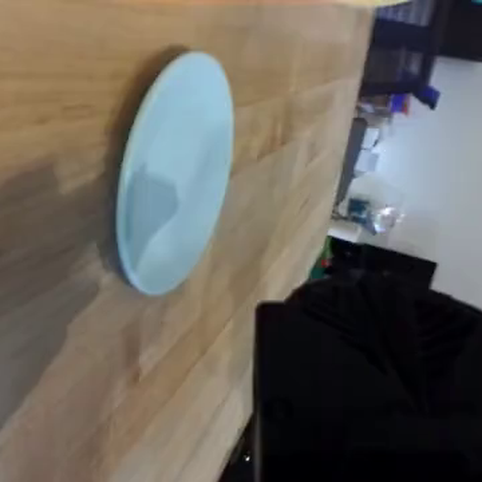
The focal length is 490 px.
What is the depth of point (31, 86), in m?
0.137
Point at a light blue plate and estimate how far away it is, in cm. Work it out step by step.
Location: (176, 165)
Opposite edges: (147, 294), (202, 53)
Size in pixels = sqrt((202 - 147)^2 + (294 - 53)^2) = 247 px
True size ≈ 11.0 cm
Depth = focal length * true size / size in pixels = 490 * 11.0 / 247 = 21.8 cm
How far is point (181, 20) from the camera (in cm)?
20.8
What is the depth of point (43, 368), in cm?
17.7
